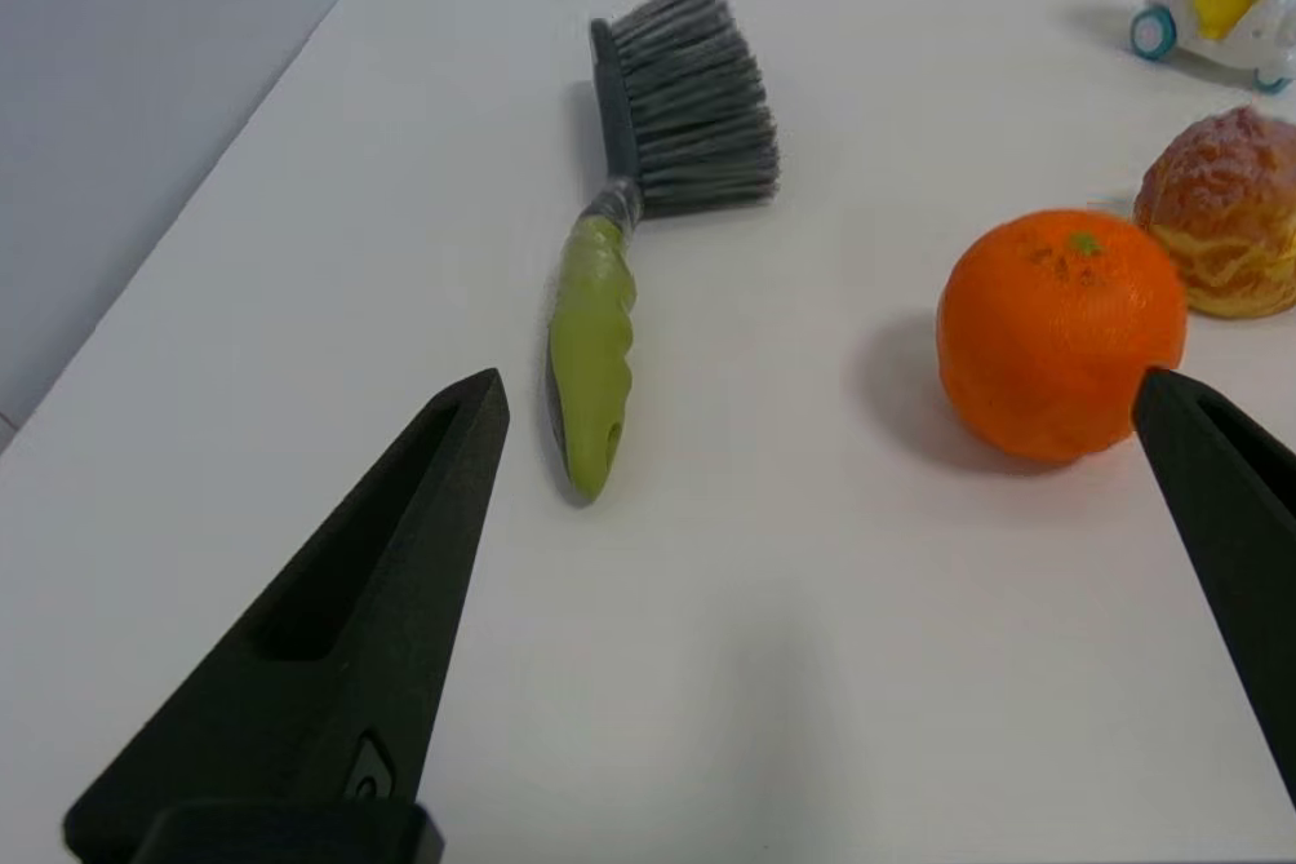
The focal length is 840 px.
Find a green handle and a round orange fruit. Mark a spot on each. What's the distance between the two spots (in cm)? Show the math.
Green handle: at (593, 335), depth ≈ 28.6 cm
Round orange fruit: at (1063, 300), depth ≈ 22.7 cm
Difference across the image ≈ 14.1 cm
Depth difference = 28.6 - 22.7 = 5.9 cm
Distance = sqrt(difference across the image^2 + depth difference^2) = sqrt(14.1^2 + 5.9^2) = 15.3 cm
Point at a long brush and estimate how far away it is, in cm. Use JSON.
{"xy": [679, 80], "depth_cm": 36.9}
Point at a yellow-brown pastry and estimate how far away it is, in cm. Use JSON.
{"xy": [1241, 203], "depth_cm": 29.0}
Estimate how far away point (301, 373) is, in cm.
32.0
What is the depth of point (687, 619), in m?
0.25
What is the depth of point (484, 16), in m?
0.52
